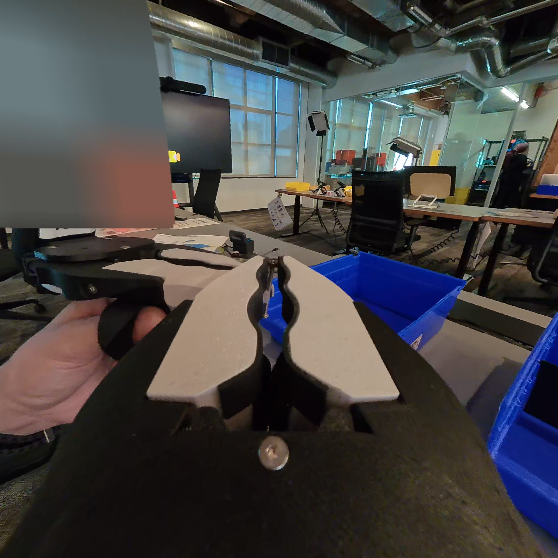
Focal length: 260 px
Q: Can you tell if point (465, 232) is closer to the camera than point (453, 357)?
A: No
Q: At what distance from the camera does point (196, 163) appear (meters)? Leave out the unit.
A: 3.53
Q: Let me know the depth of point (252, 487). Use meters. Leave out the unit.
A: 0.05
